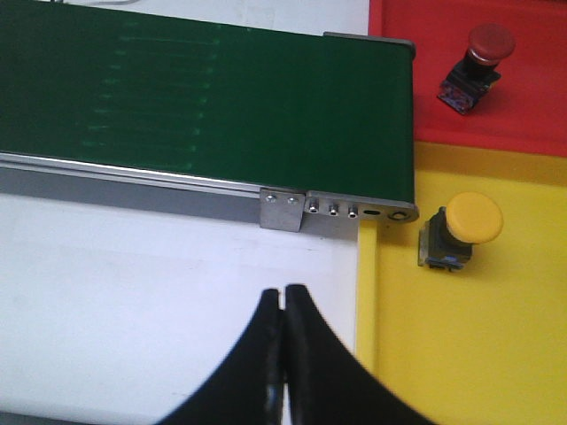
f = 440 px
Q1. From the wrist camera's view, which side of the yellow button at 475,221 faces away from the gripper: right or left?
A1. right

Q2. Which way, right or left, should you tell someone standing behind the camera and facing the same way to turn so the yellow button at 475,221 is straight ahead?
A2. right

